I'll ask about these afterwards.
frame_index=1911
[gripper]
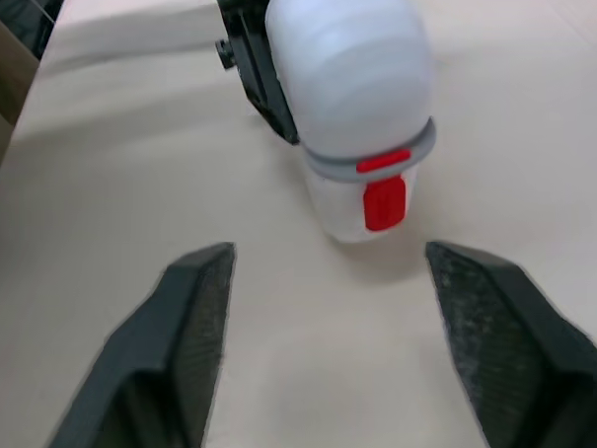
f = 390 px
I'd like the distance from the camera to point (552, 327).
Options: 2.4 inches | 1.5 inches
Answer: 2.4 inches
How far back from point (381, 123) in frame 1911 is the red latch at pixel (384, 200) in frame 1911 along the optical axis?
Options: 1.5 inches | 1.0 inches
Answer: 1.0 inches
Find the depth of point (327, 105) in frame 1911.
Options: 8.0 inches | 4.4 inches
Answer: 4.4 inches
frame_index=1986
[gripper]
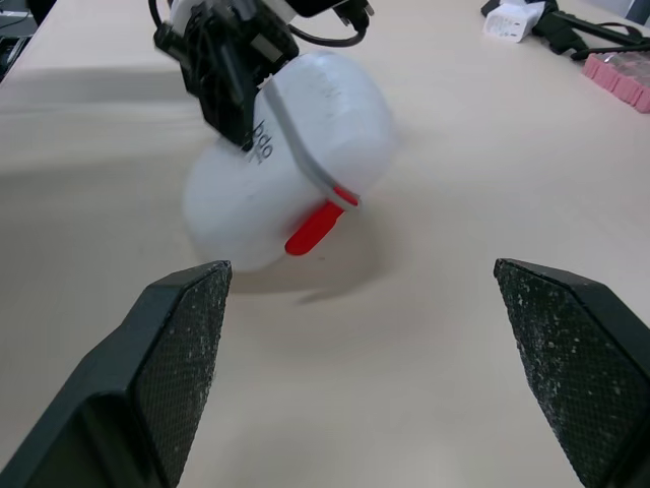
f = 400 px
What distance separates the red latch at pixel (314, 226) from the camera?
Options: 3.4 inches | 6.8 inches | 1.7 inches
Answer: 6.8 inches
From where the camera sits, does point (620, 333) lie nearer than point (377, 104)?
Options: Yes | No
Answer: Yes
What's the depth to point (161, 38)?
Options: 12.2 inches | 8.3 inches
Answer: 8.3 inches
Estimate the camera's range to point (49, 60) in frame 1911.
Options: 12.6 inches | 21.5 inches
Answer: 12.6 inches
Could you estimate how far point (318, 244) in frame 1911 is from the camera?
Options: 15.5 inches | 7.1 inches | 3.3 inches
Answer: 7.1 inches
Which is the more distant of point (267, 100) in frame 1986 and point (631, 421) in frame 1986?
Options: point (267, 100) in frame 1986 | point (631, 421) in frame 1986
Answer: point (267, 100) in frame 1986
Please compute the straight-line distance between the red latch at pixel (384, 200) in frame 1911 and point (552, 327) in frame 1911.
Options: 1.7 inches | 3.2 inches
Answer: 3.2 inches
